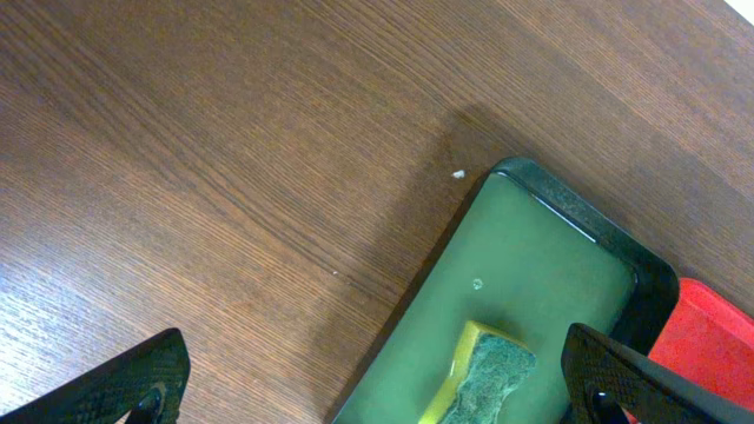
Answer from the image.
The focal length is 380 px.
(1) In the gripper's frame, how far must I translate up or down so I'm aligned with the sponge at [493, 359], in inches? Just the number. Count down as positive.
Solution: +6.1
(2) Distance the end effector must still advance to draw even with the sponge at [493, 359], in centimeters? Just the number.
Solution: 14.0
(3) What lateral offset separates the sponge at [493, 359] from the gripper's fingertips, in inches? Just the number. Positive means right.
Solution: +3.5
